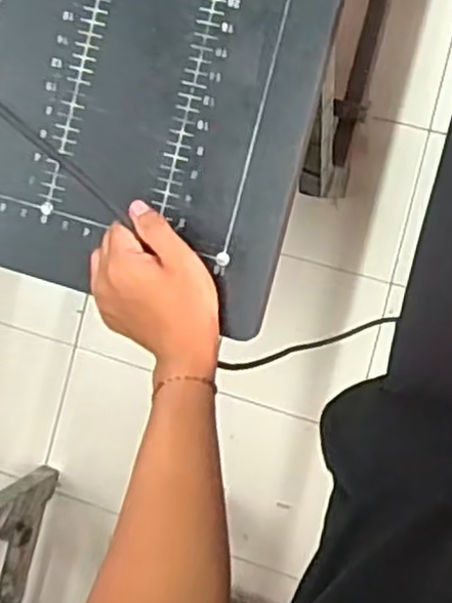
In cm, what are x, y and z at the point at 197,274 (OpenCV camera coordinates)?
(-1.9, -2.3, 55.2)

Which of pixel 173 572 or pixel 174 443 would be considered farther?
pixel 174 443

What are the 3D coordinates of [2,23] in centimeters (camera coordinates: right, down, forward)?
(-19.1, -24.3, 63.2)

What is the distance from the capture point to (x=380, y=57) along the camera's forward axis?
1.330 metres

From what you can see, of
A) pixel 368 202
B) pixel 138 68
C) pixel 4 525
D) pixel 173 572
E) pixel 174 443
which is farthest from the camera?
pixel 4 525

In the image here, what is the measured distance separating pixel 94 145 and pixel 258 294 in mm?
186

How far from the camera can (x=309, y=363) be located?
1539mm

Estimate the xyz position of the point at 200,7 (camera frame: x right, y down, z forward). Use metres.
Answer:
(-0.021, -0.237, 0.563)

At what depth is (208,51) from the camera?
0.568m

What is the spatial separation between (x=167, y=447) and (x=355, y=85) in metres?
1.000

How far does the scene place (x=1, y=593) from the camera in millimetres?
1794

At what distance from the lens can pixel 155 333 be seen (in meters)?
0.556

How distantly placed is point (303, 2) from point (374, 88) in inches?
33.93

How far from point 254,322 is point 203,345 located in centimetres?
5.7

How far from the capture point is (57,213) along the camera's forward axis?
2.067 feet

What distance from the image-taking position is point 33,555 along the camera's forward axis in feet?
5.893

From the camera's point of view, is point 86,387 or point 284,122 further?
point 86,387

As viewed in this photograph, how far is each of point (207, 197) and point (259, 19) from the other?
0.147 m

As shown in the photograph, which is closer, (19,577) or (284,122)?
(284,122)

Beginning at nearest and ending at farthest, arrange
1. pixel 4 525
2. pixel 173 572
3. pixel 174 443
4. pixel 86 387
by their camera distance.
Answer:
pixel 173 572 < pixel 174 443 < pixel 4 525 < pixel 86 387

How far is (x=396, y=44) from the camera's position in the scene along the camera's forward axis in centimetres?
133.3

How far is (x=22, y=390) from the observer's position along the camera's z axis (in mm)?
1794

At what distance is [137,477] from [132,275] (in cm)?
14.0
